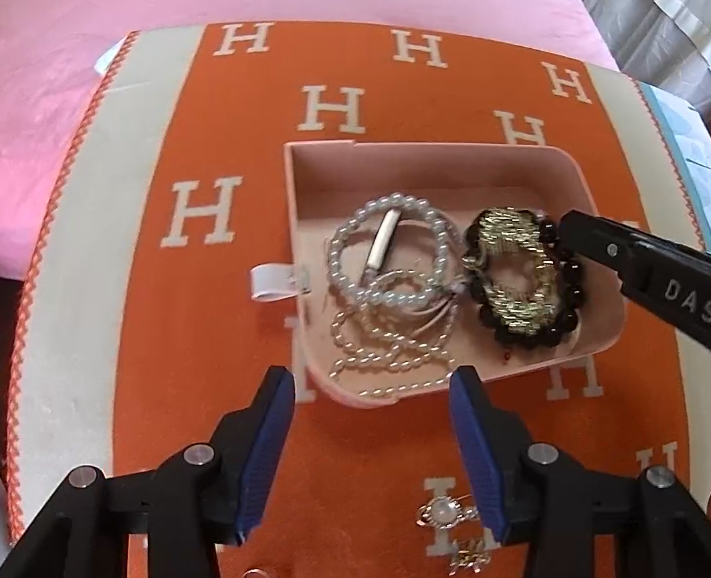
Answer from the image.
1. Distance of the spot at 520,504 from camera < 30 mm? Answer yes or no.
no
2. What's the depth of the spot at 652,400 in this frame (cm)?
22.0
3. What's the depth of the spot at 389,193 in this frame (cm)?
24.0
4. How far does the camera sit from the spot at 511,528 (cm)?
6.6
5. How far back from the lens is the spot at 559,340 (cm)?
21.5
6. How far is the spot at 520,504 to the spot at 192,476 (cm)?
6.5
